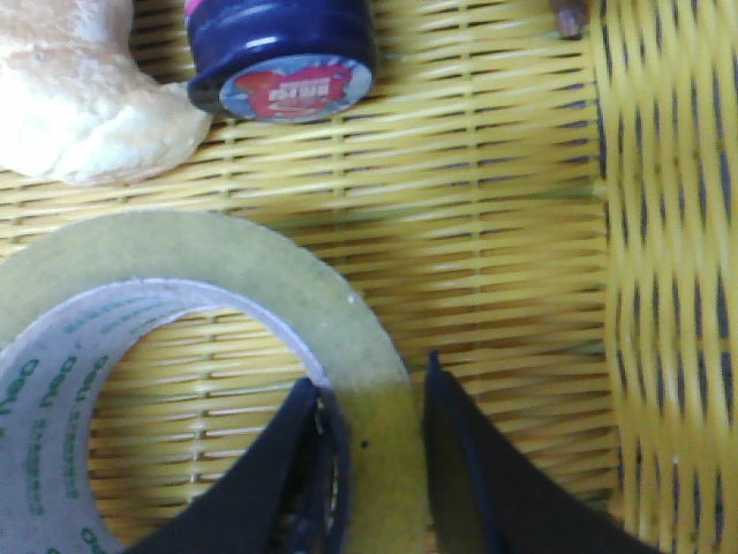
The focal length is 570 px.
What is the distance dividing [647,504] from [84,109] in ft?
0.57

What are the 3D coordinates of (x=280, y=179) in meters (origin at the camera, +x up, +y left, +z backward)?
(0.026, 0.026, -0.175)

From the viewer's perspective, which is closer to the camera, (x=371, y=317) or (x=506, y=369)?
(x=371, y=317)

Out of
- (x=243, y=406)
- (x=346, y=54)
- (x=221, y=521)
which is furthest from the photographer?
(x=243, y=406)

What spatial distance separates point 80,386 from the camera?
0.15m

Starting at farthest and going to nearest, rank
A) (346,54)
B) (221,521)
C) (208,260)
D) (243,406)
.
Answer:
(243,406), (346,54), (208,260), (221,521)

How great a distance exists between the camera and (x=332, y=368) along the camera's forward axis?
109 millimetres

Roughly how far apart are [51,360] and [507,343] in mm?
115

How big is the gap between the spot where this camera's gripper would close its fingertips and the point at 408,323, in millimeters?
50

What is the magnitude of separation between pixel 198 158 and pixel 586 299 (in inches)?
4.83

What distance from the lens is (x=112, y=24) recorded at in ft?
0.51

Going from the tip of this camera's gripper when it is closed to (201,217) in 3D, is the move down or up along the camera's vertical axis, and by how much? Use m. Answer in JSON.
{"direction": "up", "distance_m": 0.041}

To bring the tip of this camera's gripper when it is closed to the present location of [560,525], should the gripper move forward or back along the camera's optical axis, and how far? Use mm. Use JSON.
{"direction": "back", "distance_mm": 51}

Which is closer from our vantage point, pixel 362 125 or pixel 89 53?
pixel 89 53

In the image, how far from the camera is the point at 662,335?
141mm

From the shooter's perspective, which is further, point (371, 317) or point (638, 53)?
point (638, 53)

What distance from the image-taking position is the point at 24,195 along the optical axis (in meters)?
0.18

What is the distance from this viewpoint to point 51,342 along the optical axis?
11.9 centimetres

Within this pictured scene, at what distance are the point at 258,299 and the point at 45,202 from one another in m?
0.11

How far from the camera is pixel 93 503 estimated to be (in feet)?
0.50

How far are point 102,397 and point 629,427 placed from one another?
14.6cm

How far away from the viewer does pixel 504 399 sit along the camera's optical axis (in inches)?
6.21

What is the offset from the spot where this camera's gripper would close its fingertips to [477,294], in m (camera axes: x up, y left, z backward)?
(0.023, -0.029, -0.046)

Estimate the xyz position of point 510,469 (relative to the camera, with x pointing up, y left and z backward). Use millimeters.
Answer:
(-28, -20, -78)

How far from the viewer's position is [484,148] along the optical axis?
171 millimetres

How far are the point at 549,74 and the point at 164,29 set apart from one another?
0.12 m

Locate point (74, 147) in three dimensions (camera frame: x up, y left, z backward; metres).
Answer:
(0.031, 0.077, -0.151)
